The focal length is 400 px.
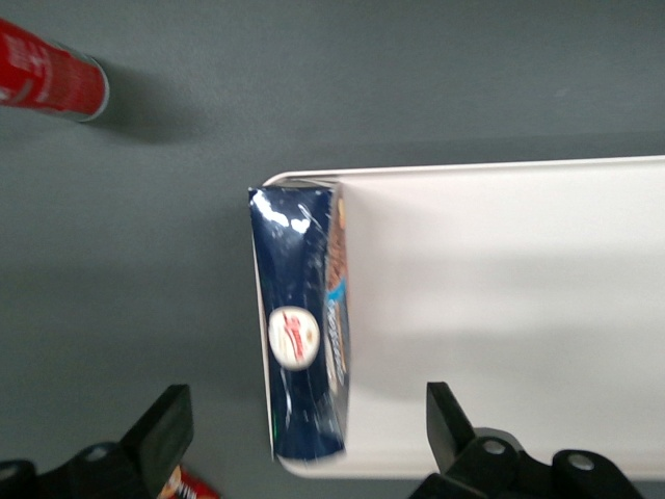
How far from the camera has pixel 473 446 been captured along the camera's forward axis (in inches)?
4.07

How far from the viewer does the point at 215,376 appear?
36.3 cm

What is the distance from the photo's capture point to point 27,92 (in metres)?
0.244

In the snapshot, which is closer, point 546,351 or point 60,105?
point 60,105

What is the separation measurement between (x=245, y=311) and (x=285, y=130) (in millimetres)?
155

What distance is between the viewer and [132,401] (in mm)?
374

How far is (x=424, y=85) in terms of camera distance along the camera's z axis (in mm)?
307

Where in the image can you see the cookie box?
(303, 333)

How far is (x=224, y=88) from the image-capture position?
31.6cm

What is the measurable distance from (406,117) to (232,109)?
0.451 feet

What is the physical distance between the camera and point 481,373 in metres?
0.343

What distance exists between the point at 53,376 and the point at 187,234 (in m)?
0.196

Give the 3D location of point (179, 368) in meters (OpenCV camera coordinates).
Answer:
(-0.142, 0.103, 0.364)

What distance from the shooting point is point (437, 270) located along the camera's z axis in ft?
1.063

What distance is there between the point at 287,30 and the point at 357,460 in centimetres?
36.8

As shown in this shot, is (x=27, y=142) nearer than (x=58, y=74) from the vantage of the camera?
No

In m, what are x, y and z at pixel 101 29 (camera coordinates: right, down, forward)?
(-0.183, -0.176, 0.313)
